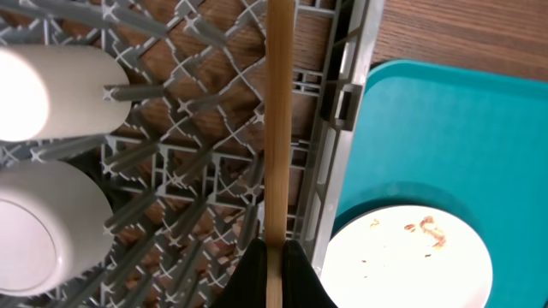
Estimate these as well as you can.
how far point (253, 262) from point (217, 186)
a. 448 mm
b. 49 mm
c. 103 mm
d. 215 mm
d. 215 mm

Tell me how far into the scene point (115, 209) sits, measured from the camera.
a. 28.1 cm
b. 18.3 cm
a. 28.1 cm

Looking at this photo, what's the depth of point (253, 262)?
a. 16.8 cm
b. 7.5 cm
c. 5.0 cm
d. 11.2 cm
b. 7.5 cm

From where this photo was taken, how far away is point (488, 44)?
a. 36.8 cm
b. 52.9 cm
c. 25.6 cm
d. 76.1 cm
c. 25.6 cm

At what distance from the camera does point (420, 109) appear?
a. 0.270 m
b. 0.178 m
a. 0.270 m

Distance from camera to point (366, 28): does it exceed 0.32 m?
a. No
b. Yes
a. No

